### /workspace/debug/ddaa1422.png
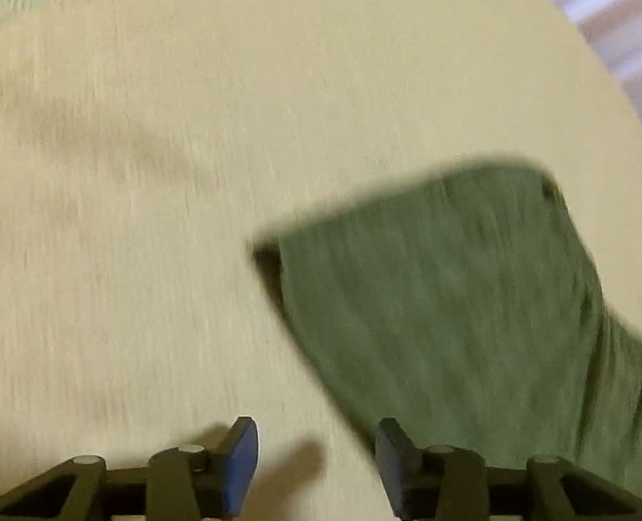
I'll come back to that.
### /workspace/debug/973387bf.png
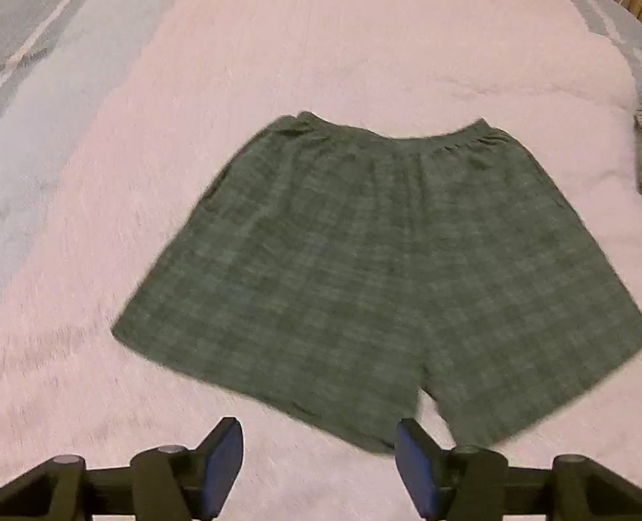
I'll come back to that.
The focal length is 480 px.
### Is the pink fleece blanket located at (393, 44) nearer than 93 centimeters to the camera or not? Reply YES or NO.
YES

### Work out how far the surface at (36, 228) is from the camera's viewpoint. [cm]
roughly 48.3 centimeters

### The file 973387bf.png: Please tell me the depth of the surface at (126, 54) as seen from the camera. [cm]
roughly 69.5 centimeters

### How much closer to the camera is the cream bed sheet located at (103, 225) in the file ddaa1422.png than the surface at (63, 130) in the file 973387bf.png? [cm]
40.7 centimeters

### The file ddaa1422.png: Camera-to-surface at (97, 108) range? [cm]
roughly 18.8 centimeters

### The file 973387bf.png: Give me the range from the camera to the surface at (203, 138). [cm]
roughly 56.9 centimeters

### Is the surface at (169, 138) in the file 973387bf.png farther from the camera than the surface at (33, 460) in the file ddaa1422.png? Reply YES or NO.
YES

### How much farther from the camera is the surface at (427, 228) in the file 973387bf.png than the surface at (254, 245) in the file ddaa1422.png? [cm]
27.4 centimeters

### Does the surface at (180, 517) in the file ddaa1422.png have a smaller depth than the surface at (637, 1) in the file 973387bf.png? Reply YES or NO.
YES

